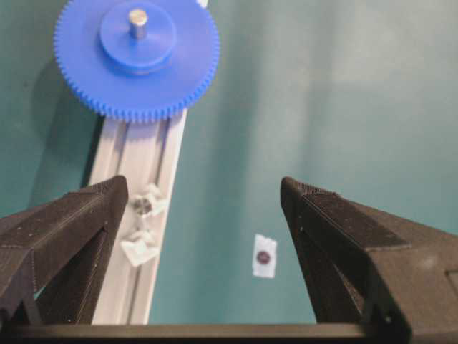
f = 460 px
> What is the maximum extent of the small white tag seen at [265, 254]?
I'd guess 3.0 cm.
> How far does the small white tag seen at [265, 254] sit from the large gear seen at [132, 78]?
approx 16.2 cm
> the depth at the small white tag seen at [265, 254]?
Close to 34.6 cm.
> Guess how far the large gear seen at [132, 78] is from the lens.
31.8 cm.
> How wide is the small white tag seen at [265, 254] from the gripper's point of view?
About 1.7 cm across.
